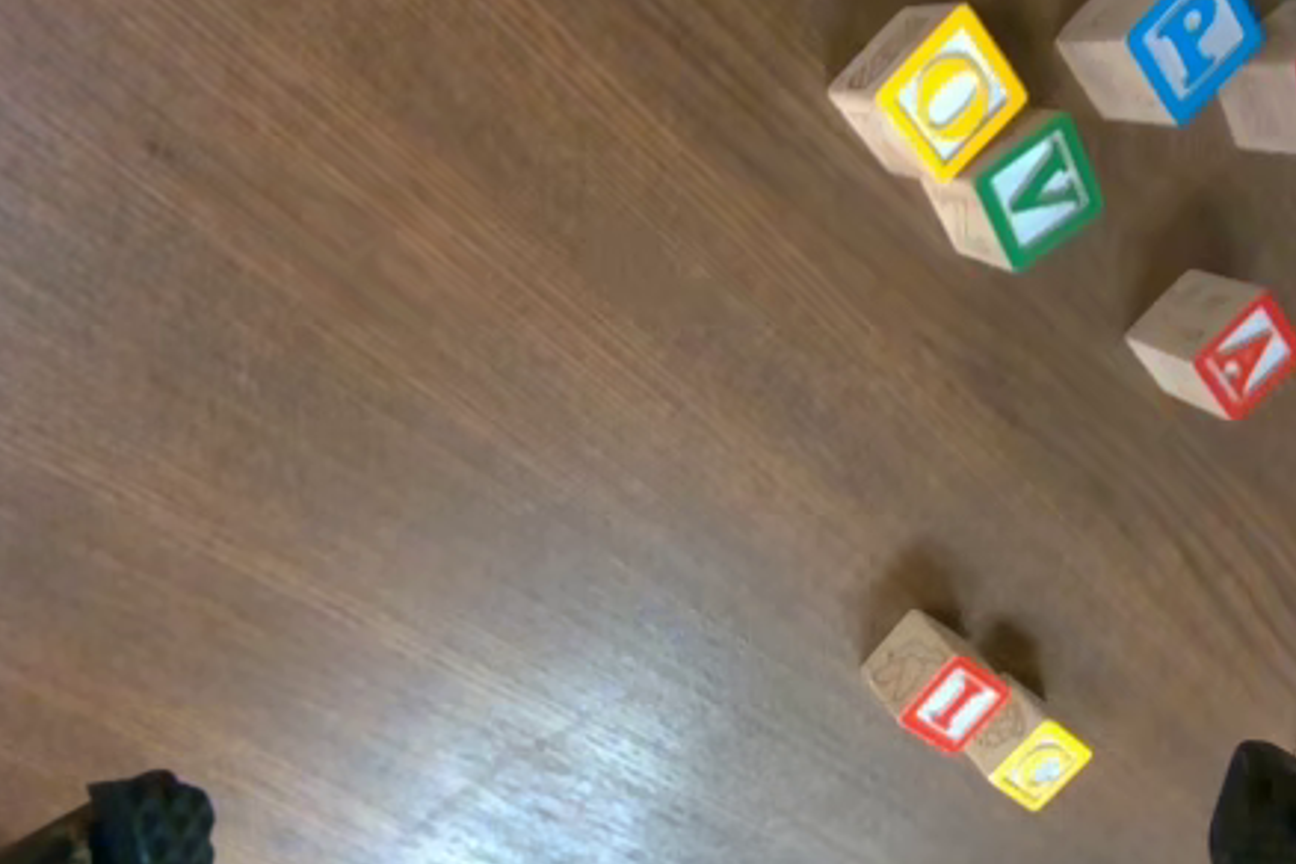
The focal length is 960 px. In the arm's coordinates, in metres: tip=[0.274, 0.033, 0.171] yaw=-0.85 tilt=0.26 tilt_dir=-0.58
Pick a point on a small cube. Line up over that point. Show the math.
Small cube: pixel (1019, 202)
Where the gripper would land: (513, 354)
Error right in the picture ≈ 0.128 m
Error up in the picture ≈ 0.041 m
Picture right, in the arm's axes = (cos(yaw), sin(yaw)) = (cos(-0.85), sin(-0.85)) = (0.660, -0.751)
Picture up, in the arm's axes = (-sin(yaw), cos(yaw)) = (0.751, 0.660)
Move = error right * picture right + error up * picture up = 0.128 * (0.660, -0.751) + 0.041 * (0.751, 0.660) = (0.115, -0.069) m
New position = tip + move = (0.274, 0.033) + (0.115, -0.069) = (0.389, -0.036) m
Length of the move = sqrt(0.115^2 + (-0.069)^2) = 0.134 m
Lined up already (within 0.02 m)? 0.134 >= 0.02, so no
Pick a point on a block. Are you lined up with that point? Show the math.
Block: pixel (1217, 344)
Where the gripper would land: (513, 354)
Error right in the picture ≈ 0.200 m
Error up in the picture ≈ 0.001 m
Picture right, in the arm's axes = (cos(yaw), sin(yaw)) = (cos(-0.85), sin(-0.85)) = (0.660, -0.751)
Picture up, in the arm's axes = (-sin(yaw), cos(yaw)) = (0.751, 0.660)
Move = error right * picture right + error up * picture up = 0.200 * (0.660, -0.751) + 0.001 * (0.751, 0.660) = (0.133, -0.150) m
New position = tip + move = (0.274, 0.033) + (0.133, -0.150) = (0.407, -0.117) m
Length of the move = sqrt(0.133^2 + (-0.150)^2) = 0.200 m
Lined up (within 0.02 m)? 0.200 >= 0.02, so no
